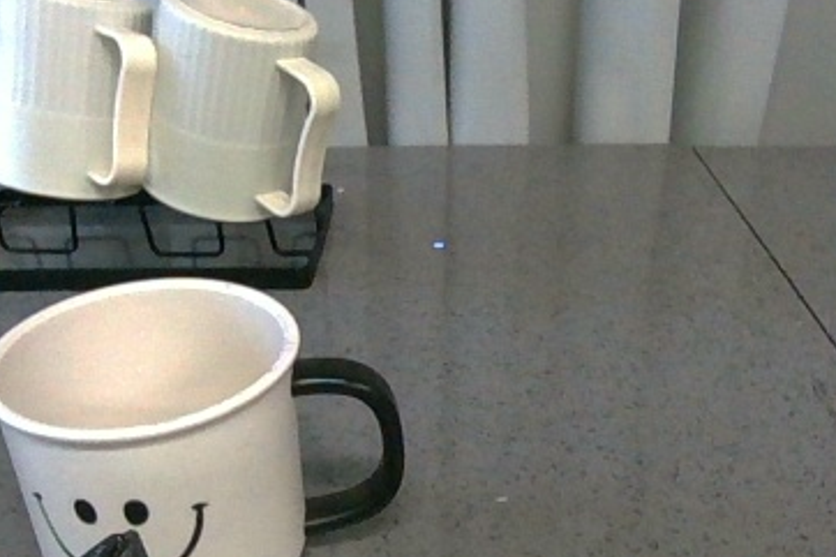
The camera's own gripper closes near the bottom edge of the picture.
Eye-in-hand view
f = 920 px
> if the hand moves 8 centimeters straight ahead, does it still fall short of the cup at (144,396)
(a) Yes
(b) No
(a)
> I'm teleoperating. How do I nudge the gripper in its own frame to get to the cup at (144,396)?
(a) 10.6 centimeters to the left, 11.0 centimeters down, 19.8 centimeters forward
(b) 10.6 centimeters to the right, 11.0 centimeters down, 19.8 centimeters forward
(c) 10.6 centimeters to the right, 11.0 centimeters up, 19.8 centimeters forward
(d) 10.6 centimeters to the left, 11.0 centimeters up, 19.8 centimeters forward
(a)
